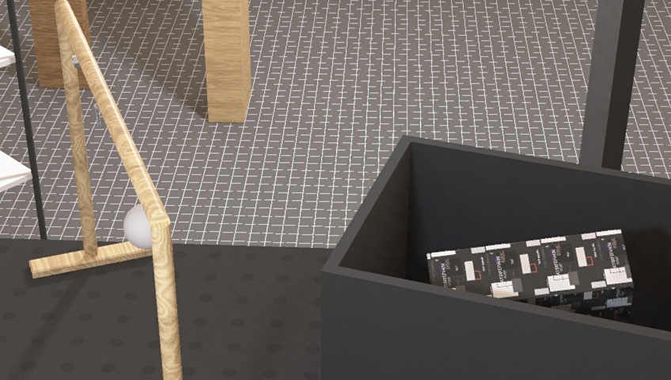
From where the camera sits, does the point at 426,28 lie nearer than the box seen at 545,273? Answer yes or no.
no
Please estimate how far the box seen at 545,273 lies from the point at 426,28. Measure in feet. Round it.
approx. 11 feet
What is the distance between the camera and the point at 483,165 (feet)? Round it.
approx. 5 feet
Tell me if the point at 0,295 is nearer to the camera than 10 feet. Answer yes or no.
yes
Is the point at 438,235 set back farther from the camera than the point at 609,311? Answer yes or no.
yes
